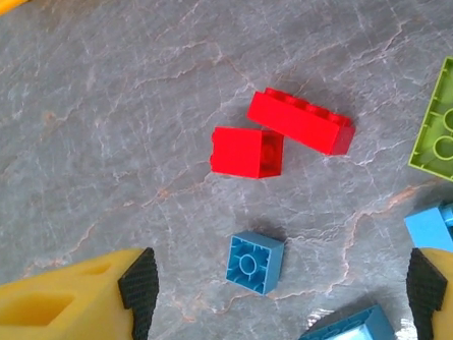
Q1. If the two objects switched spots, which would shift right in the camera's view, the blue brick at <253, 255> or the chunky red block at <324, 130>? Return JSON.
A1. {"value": "the blue brick"}

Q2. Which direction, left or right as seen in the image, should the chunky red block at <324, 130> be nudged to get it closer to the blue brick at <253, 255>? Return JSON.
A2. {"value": "left"}

